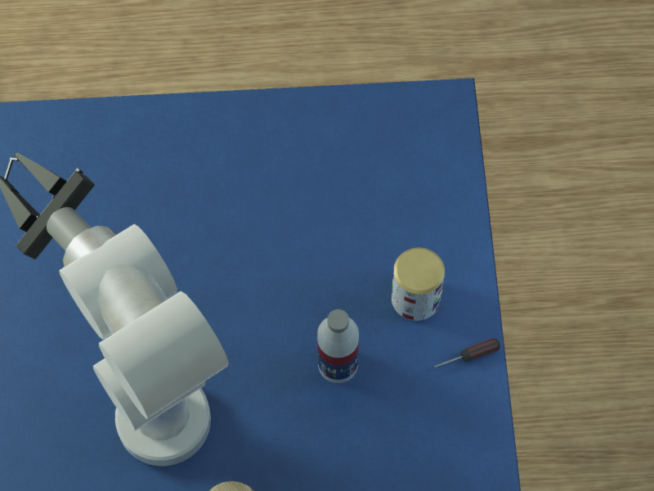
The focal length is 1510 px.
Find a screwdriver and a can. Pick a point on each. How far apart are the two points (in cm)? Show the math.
Screwdriver: pixel (477, 351), depth ≈ 222.5 cm
Can: pixel (417, 284), depth ≈ 217.1 cm
Difference in the image plane ≈ 13.6 cm
Depth difference = 222.5 − 217.1 = 5.4 cm
Total distance = √(difference in the image plane² + depth difference²) = √(13.6² + 5.4²) = 14.6 cm
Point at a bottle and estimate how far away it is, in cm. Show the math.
Position in the image: (338, 347)
Opposite edges: (318, 346), (358, 346)
Size in the image = 358 − 318 = 40 px
True size ≈ 5.6 cm
Depth = focal length × true size / size in the image = 1510 × 5.6 / 40 = 211.4 cm
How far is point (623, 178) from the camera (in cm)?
337.0
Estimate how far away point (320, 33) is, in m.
3.536
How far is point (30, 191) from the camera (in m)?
2.362
